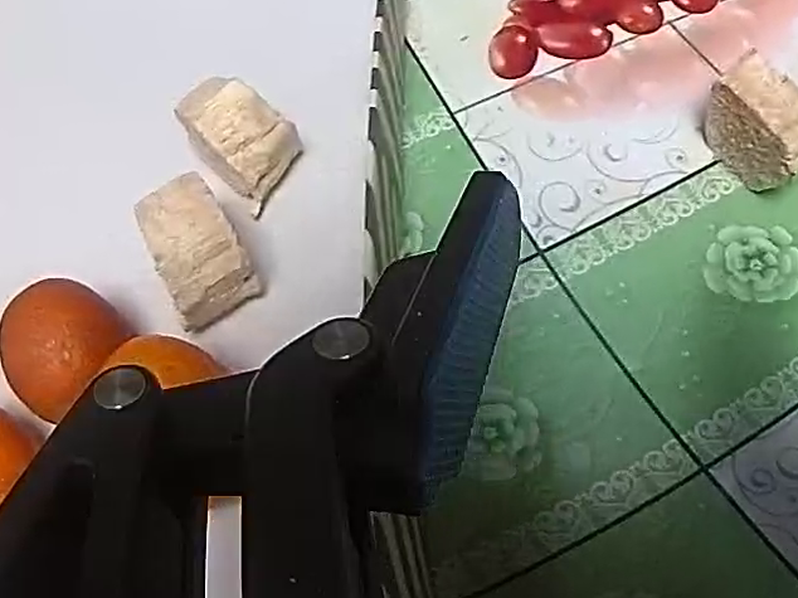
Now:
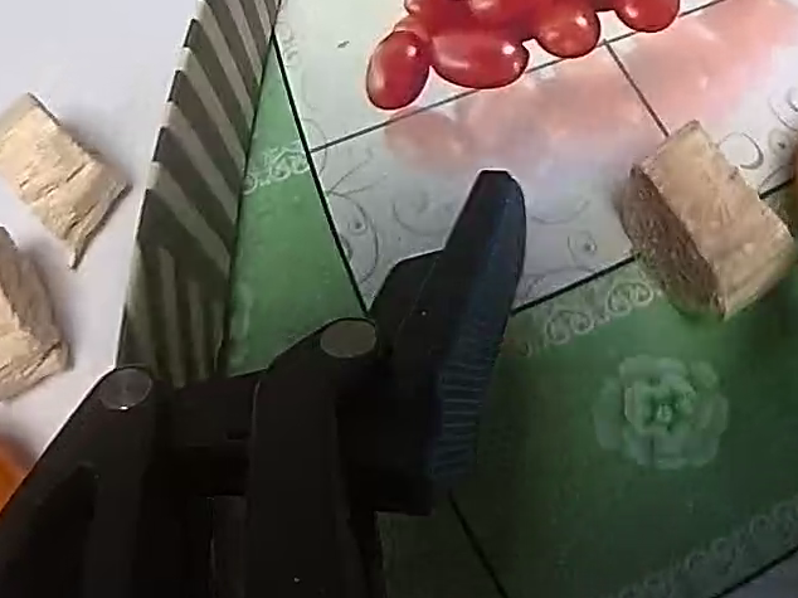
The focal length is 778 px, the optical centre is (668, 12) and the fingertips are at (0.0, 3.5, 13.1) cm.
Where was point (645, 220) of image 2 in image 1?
[724, 126]
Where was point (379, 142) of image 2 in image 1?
[508, 102]
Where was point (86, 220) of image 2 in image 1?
[272, 173]
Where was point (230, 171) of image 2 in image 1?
[394, 131]
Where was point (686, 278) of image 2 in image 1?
[761, 159]
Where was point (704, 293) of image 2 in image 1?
[776, 166]
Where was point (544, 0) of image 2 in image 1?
out of view
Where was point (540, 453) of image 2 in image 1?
[666, 303]
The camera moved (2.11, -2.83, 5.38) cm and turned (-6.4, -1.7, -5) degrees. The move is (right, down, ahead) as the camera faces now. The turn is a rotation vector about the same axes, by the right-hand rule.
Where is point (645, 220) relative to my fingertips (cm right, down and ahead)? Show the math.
Match in image 1: (724, 126)
Lens distortion: small
Corrected for the turn = (724, 126) rotated by (6.4, 1.7, 5) degrees = (740, 44)
Parallax in y = 44 - 220 = -176 px
Pixels from centre = 44 - 12 = 32 px
Depth = (focal length · move down - pixels from centre · move ahead) / parallax = (778 · (-2.83) - 32 · 5.38) / (-176) = (-2201.74 - 172.16) / (-176) = -2373.9 / (-176) = 13.5 cm
Right of the camera = (x - centre x) · depth / focal length = (645 - 668) · 13.5 / 778 = -0.4 cm
Down from the camera = (y - centre y) · depth / focal length = (220 - 12) · 13.5 / 778 = 3.6 cm
Offset = (right, down, depth) - fingertips = (-0.4, 3.6, 13.5) - (0.0, 3.5, 13.1) = (-0.4, 0.1, 0.4) cm
Between the fingers? yes
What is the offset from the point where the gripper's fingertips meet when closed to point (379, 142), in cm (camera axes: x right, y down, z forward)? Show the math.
Match in image 1: (508, 102)
Lens distortion: too large to triangulate
Depth ≈ 14.6 cm
Right of the camera ≈ -5.8 cm
Down from the camera ≈ 2.6 cm
Offset = (right, down, depth) - fingertips = (-5.8, 2.6, 14.6) - (0.0, 3.5, 13.1) = (-5.8, -0.9, 1.5) cm
Between the fingers? no
